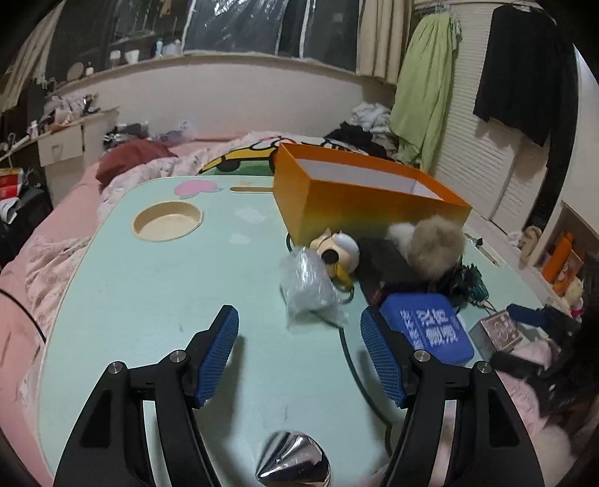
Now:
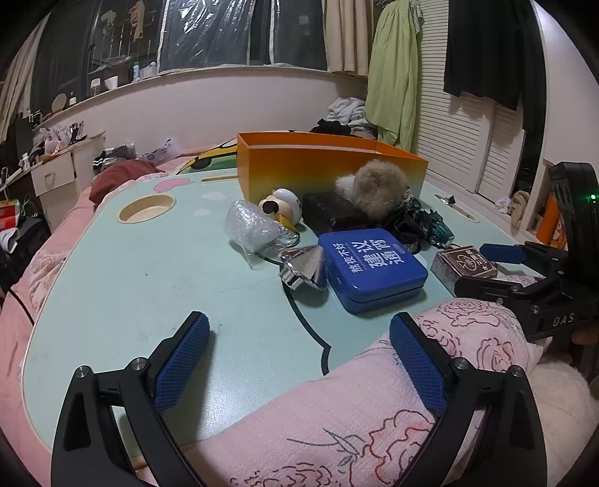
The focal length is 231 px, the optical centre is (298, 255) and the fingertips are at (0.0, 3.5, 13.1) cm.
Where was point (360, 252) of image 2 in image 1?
[423, 325]
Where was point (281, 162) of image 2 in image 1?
[339, 198]
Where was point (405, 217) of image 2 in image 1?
[457, 279]
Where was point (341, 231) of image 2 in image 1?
[404, 293]
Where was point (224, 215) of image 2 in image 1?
[277, 258]
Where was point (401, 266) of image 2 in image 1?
[455, 345]
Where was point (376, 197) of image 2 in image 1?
[438, 258]
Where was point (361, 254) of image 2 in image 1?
[423, 328]
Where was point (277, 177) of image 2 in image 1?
[334, 214]
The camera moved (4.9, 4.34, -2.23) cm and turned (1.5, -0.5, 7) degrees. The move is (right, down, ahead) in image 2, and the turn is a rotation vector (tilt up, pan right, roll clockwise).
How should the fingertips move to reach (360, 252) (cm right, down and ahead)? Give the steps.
Match in image 1: (423, 325)
Lens distortion: too large to triangulate
Depth by eye ~ 15.4 cm
Right of the camera = (x - centre x) * depth / focal length = (360 - 298) * 15.4 / 231 = 4.1 cm
Down from the camera = (y - centre y) * depth / focal length = (252 - 255) * 15.4 / 231 = -0.2 cm
From the fingertips = (right, down, depth) - fingertips = (4.1, -0.2, 15.4) - (0.0, 3.5, 13.1) = (4.1, -3.7, 2.3) cm
If I closed now, would that point be between the fingertips? no
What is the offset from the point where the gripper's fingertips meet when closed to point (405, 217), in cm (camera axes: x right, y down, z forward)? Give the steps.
Match in image 1: (457, 279)
Lens distortion: too large to triangulate
Depth by eye ~ 19.9 cm
Right of the camera ~ 10.1 cm
Down from the camera ~ -3.5 cm
From the fingertips = (right, down, depth) - fingertips = (10.1, -3.5, 19.9) - (0.0, 3.5, 13.1) = (10.1, -7.0, 6.8) cm
If I closed now, would that point be between the fingertips? no
